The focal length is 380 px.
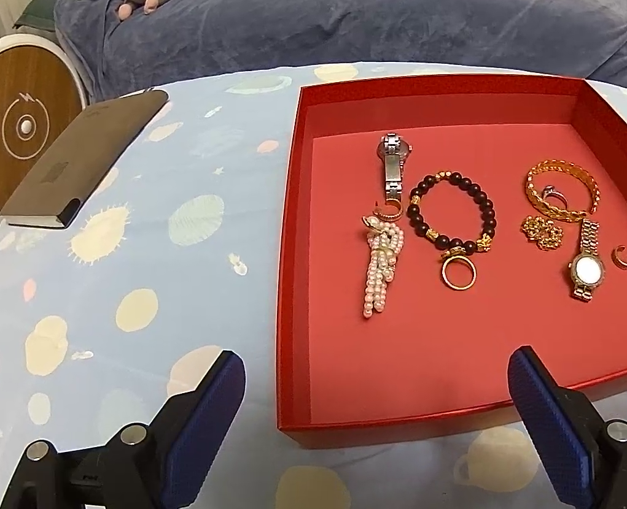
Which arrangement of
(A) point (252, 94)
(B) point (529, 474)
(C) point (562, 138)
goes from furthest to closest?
1. (A) point (252, 94)
2. (C) point (562, 138)
3. (B) point (529, 474)

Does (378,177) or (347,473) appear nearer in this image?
(347,473)

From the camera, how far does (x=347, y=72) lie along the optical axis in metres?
0.381

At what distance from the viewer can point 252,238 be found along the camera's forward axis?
0.829ft

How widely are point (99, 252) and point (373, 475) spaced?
0.847 feet

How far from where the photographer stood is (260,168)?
296mm

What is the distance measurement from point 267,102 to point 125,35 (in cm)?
82.3

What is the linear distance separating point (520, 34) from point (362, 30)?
33.9 cm

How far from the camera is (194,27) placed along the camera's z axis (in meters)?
0.785

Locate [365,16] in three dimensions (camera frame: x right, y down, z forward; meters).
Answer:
(0.091, -0.506, 0.689)

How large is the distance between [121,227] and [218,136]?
0.122 meters

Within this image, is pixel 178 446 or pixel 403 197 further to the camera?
pixel 403 197

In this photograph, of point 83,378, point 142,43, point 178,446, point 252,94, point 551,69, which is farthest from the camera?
point 142,43

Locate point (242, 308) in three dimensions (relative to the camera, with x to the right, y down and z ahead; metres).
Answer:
(-0.042, 0.031, 0.220)

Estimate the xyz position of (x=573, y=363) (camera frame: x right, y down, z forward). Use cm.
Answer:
(13.1, 5.7, 15.7)

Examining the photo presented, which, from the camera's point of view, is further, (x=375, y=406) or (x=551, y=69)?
(x=551, y=69)

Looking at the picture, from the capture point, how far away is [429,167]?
26.2cm

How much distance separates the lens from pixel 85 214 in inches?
12.35

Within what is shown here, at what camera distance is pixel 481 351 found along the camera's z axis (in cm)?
17.4

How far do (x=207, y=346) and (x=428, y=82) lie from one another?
240 mm

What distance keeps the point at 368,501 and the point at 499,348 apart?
0.100m

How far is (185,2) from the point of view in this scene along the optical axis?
2.617 feet

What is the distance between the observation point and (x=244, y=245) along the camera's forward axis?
0.250 meters
